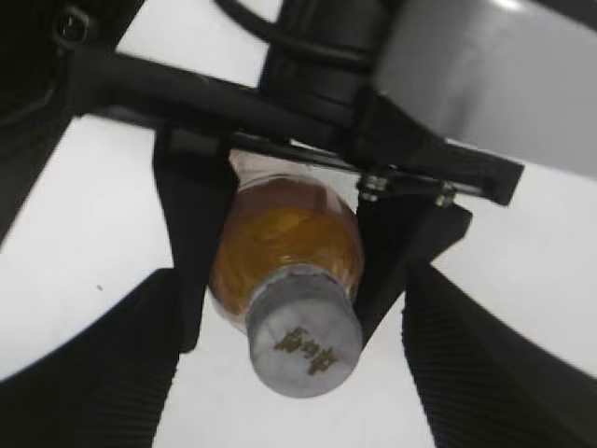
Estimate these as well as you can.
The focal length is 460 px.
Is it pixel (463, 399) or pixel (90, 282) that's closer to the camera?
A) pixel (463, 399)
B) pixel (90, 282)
A
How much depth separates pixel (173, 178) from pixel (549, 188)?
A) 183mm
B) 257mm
B
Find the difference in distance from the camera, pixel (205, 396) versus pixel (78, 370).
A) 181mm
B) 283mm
B
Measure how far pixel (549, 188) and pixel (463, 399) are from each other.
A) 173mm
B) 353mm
B
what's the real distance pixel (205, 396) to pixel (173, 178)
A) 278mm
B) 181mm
A
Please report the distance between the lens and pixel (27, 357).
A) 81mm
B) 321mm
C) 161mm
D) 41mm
B
